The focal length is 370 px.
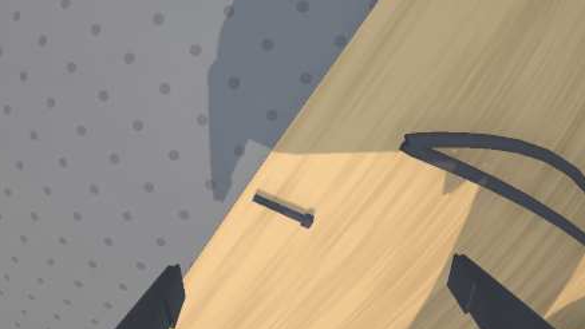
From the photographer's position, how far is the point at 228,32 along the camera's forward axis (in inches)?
4.08

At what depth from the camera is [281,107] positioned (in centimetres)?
11.2

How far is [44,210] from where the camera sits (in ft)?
0.40

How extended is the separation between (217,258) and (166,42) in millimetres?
77

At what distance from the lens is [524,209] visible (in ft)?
0.42

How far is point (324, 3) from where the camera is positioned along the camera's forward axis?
0.335 ft

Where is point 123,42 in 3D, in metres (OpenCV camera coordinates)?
(-0.053, -0.038, 0.102)

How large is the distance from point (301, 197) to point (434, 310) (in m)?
0.08

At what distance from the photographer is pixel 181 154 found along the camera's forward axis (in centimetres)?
11.6

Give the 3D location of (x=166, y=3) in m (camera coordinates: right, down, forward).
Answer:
(-0.038, -0.049, 0.099)

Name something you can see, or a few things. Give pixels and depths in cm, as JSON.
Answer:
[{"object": "bolt", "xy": [285, 211], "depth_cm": 12.0}]

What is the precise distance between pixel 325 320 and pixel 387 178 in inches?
2.58

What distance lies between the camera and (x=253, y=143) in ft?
0.38

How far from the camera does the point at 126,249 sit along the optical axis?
128mm
